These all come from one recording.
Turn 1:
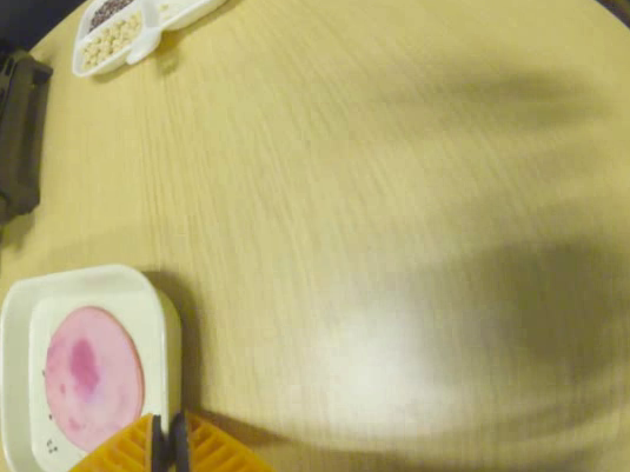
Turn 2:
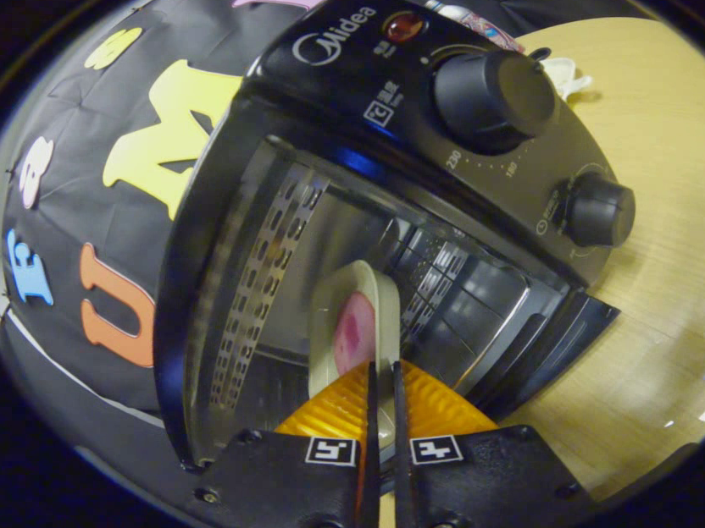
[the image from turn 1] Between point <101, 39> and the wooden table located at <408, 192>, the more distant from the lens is point <101, 39>.
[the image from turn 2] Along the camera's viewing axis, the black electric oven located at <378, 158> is 71 mm out.
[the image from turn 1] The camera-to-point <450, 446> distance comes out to 111 mm.
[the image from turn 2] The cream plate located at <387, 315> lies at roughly 147 mm from the camera.
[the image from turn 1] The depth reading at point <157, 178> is 191 mm.
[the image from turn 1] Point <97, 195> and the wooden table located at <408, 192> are 181 mm apart.
